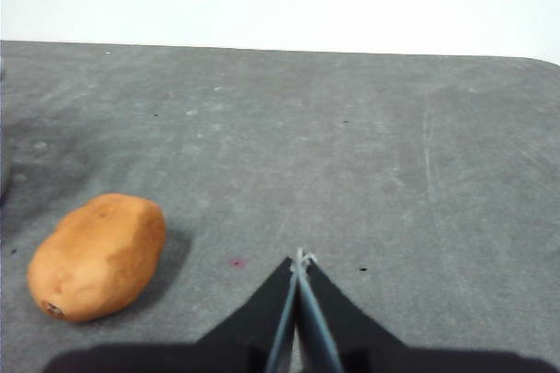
- the potato axial distance ahead of gripper: 0.083m
- the potato horizontal side vs hand: left
